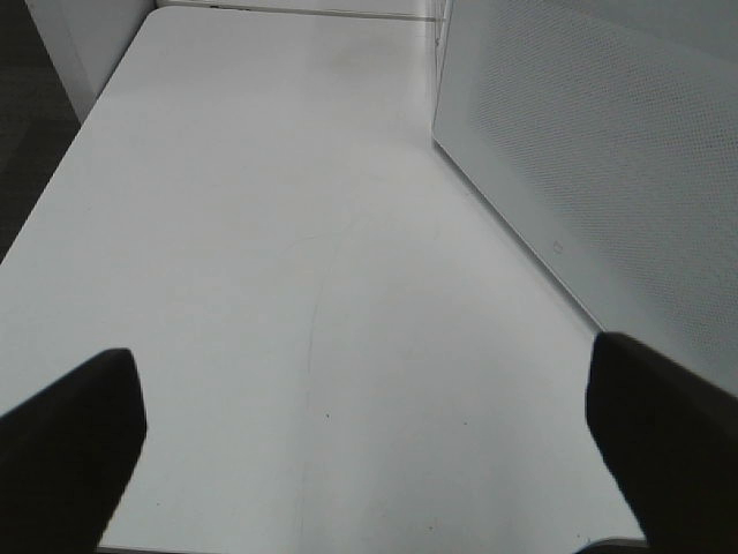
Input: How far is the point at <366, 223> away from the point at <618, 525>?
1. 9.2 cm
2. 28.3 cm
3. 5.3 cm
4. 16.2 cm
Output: 2.
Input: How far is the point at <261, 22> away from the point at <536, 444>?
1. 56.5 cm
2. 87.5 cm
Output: 1.
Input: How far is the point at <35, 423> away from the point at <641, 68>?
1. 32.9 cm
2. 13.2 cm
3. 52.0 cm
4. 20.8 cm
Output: 1.
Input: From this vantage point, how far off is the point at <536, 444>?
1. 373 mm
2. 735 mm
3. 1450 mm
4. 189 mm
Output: 1.
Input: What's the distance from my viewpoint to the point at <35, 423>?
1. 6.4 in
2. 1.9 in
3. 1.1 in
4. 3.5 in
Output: 4.
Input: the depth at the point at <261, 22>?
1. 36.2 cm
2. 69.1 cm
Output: 2.
